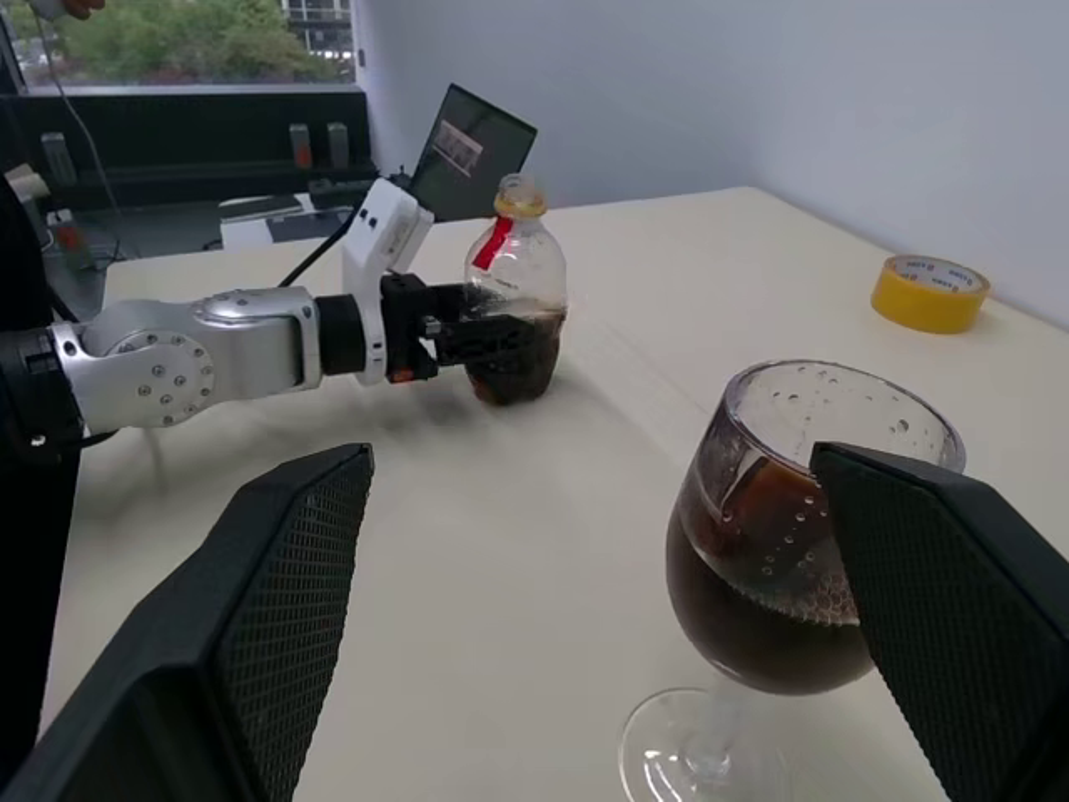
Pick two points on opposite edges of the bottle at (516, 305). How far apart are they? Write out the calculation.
Physical size: about 15.1 cm
Opposite edges: (516, 176), (516, 401)
Apparent size = 401 - 176 = 225 px
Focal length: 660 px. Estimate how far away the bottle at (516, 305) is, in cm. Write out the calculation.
Distance from the camera = focal length * physical size / apparent size = 660 * 15.1 / 225 = 44.3 cm
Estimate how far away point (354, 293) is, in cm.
38.6
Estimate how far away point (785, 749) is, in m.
0.277
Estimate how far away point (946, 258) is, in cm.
72.1
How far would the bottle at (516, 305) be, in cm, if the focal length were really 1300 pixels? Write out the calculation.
Distance from the camera = focal length * physical size / apparent size = 1300 * 15.1 / 225 = 87.2 cm
